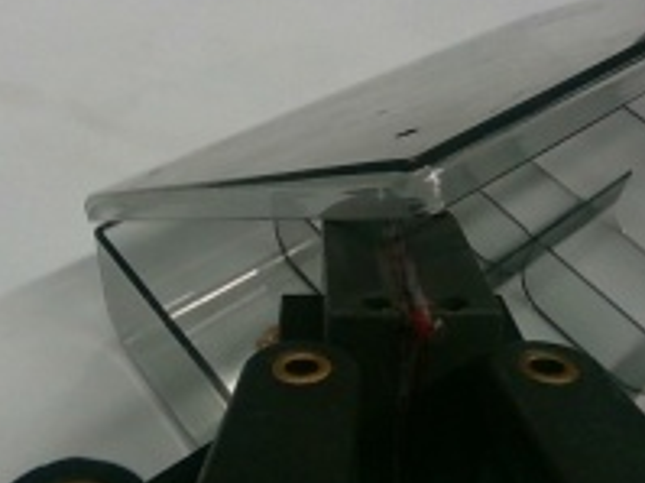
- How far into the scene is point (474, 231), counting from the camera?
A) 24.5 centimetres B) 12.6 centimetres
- A
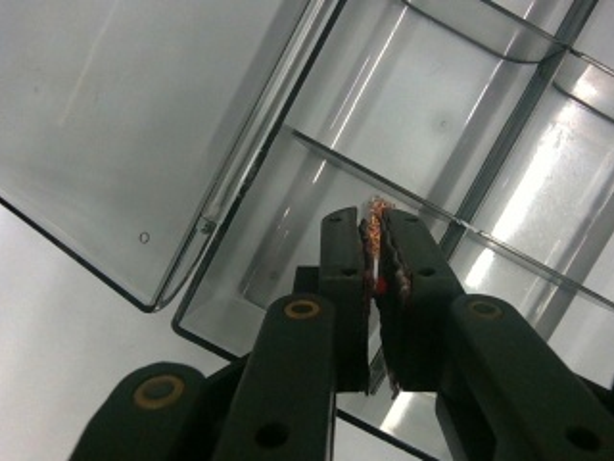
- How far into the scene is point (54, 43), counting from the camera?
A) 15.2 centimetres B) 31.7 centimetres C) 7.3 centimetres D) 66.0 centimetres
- A
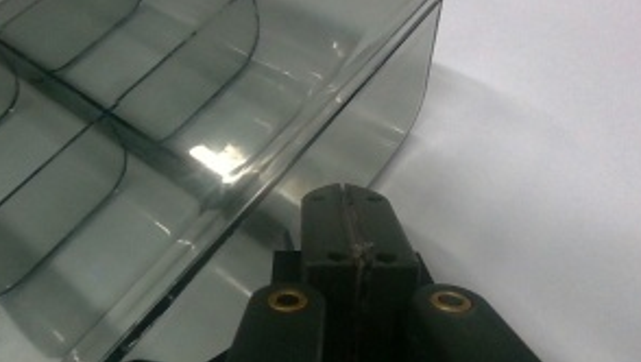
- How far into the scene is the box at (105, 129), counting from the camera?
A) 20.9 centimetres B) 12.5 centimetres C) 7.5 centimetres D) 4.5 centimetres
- B
